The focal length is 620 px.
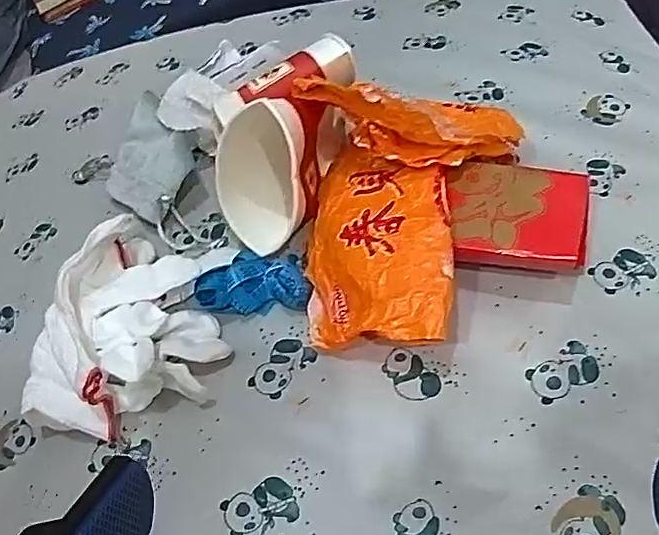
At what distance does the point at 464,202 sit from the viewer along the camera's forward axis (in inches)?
11.80

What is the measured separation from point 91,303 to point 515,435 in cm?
22.4

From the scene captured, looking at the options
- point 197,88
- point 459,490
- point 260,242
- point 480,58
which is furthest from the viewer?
point 480,58

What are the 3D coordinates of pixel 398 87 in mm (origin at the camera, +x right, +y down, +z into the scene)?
(49, -133, 441)

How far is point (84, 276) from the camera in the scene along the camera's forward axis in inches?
12.64

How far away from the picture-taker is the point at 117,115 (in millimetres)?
503

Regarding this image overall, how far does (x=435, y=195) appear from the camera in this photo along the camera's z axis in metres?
0.297

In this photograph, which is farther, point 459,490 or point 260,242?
point 260,242

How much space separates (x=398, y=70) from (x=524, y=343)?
0.844 ft

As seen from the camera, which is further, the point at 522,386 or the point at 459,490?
the point at 522,386

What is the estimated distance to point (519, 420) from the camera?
0.261 metres

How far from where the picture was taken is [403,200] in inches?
12.02

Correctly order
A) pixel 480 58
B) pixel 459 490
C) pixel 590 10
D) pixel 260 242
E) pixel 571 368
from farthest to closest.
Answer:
1. pixel 590 10
2. pixel 480 58
3. pixel 260 242
4. pixel 571 368
5. pixel 459 490

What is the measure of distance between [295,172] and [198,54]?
0.302m

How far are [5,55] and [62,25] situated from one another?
8.76 inches

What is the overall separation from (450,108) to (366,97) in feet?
0.247

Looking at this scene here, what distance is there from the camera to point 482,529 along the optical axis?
23.2cm

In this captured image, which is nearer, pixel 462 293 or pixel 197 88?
pixel 462 293

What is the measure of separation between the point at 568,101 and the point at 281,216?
0.224m

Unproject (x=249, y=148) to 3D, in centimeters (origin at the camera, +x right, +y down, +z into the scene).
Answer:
(-4.2, -6.2, 31.6)

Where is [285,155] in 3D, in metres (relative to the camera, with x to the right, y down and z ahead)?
(-0.023, -0.057, 0.312)

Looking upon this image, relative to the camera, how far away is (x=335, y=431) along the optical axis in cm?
27.6

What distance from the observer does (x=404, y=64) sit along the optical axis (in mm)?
460
